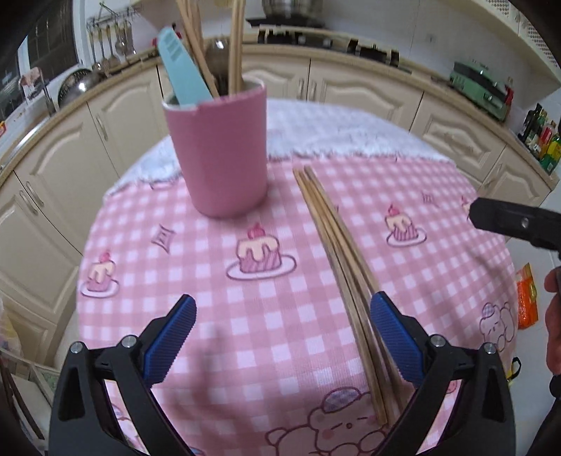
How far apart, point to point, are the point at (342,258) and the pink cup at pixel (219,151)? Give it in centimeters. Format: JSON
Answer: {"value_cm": 12.5}
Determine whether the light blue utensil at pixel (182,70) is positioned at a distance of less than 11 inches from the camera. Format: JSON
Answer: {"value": true}
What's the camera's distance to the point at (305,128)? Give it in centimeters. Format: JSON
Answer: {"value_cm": 29.5}
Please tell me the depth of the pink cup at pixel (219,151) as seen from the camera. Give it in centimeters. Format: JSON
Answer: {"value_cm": 13.7}
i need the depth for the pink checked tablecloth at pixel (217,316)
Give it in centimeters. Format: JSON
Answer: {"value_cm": 14.3}
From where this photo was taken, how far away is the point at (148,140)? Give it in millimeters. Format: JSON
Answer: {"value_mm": 938}
